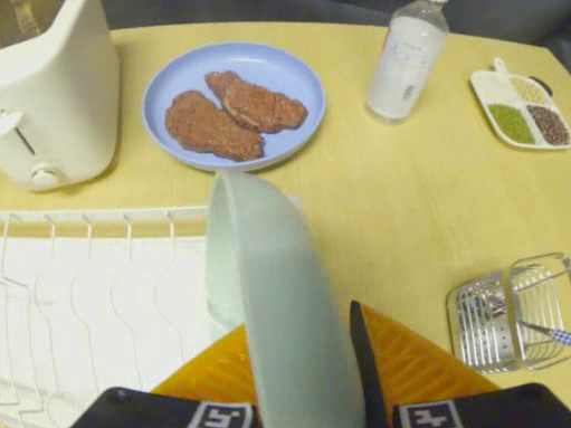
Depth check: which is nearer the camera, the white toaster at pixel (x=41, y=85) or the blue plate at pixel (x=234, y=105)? white toaster
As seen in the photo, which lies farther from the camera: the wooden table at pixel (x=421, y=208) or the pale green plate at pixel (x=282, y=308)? wooden table
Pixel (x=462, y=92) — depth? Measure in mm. 435
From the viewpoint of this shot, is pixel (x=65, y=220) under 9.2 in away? no
